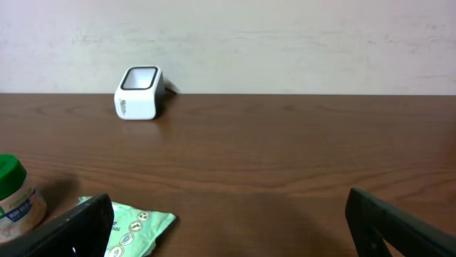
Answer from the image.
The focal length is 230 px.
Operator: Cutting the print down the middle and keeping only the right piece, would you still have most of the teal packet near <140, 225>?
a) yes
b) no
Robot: b) no
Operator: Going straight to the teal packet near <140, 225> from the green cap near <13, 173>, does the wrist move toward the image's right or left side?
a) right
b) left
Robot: a) right
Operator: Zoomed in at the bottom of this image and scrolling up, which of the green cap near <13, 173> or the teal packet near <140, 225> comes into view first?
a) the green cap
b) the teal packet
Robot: b) the teal packet
